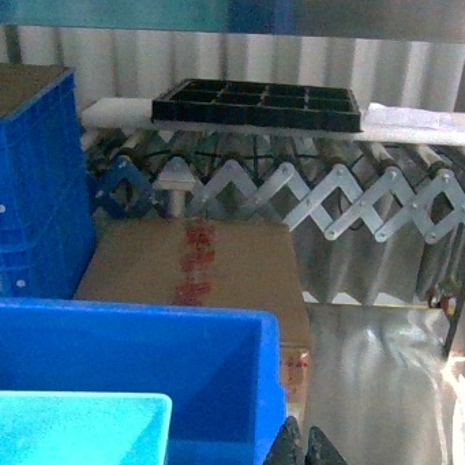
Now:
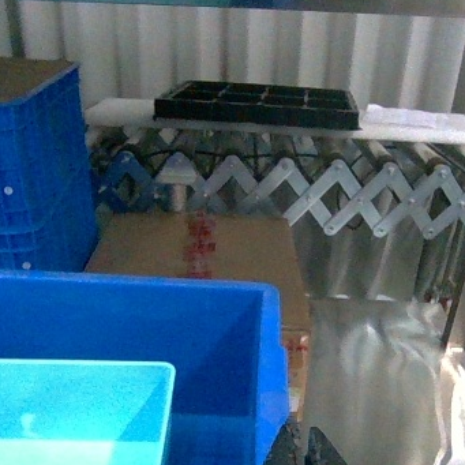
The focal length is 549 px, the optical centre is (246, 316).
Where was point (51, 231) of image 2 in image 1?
[46, 246]
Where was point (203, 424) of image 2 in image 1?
[201, 451]
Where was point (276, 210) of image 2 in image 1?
[276, 215]
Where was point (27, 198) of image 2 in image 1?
[21, 215]
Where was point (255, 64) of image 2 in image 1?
[255, 59]
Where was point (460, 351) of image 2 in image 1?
[462, 360]
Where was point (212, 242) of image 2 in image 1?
[211, 250]
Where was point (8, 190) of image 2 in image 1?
[1, 208]
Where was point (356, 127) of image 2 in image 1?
[358, 129]
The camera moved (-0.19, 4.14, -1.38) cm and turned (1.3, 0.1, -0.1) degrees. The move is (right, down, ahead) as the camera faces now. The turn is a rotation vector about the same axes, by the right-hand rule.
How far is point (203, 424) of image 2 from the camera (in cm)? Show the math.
In image 1: (201, 451)
Lens distortion: small
Without the rotation = (201, 451) rotated by (-1.3, -0.1, 0.1) degrees = (200, 464)
Disparity in y = 464 - 424 = 40 px
Pixels from centre = 464 - 316 = 148 px
Depth = (focal length × move down - pixels from centre × move ahead) / disparity = (549 × 4.14 - 148 × (-1.38)) / 40 = (2272.86 - (-204.24)) / 40 = 2477.1 / 40 = 61.9 cm
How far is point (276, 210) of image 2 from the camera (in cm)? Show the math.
In image 1: (276, 215)
Lens distortion: small
Without the rotation = (276, 215) rotated by (-1.3, -0.1, 0.1) degrees = (275, 228)
Disparity in y = 228 - 210 = 18 px
Pixels from centre = 228 - 316 = -88 px
Depth = (focal length × move down - pixels from centre × move ahead) / disparity = (549 × 4.14 - (-88) × (-1.38)) / 18 = (2272.86 - 121.44) / 18 = 2151.42 / 18 = 119.5 cm
